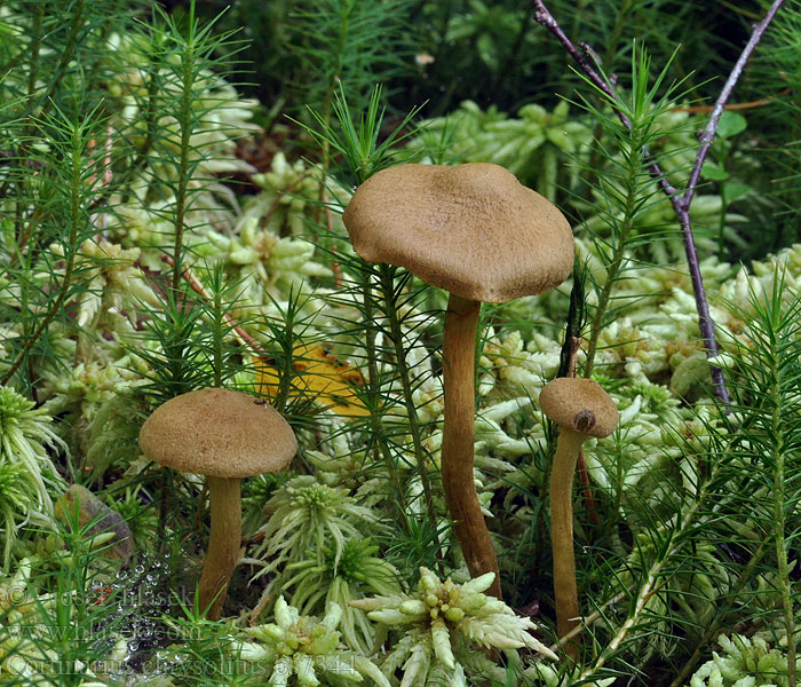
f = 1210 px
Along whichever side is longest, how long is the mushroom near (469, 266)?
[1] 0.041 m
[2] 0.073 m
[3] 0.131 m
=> 2
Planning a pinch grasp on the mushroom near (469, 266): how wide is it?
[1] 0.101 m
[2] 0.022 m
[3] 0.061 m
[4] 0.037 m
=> 4
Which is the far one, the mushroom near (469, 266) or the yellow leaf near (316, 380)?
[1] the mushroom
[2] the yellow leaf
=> 2
